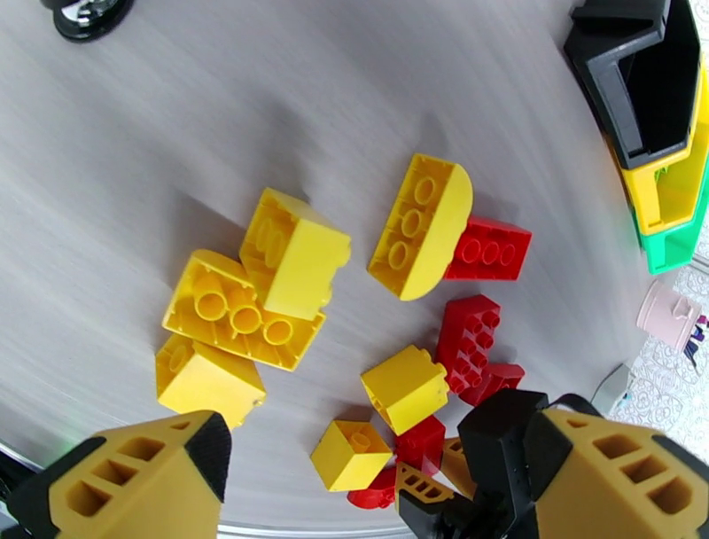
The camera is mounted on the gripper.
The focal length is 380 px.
Question: If the picture were mirrored top-to-bottom, would the red lego at (491,251) then sit nearer the bottom edge than the yellow brick at (350,453)?
Answer: yes

Question: If the picture were rotated 270 degrees clockwise, would the red lego at (491,251) appear above or below the yellow brick at (350,453)?
Answer: above

Question: As the camera sees it, on which side, right or left, is the yellow brick at (350,453) free to be touched without a sideways swipe also catching the red lego at (491,251)?
Answer: left

